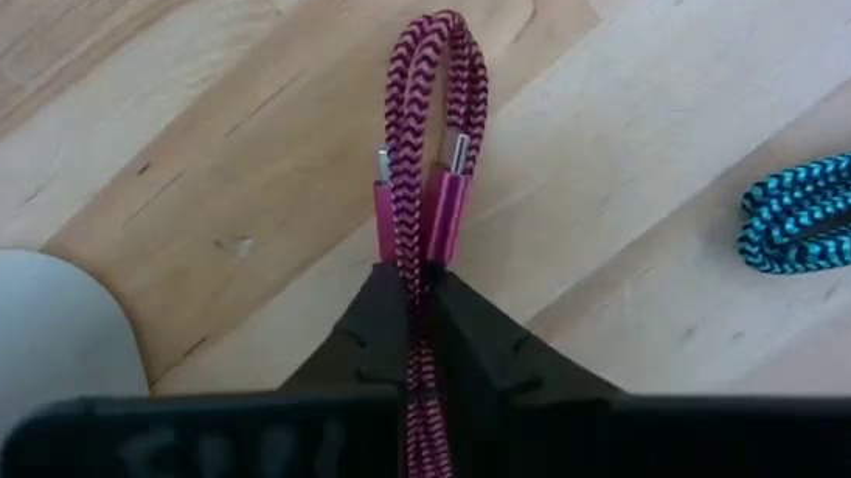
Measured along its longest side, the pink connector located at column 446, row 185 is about 27 mm.
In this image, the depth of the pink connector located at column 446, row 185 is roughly 104 mm.
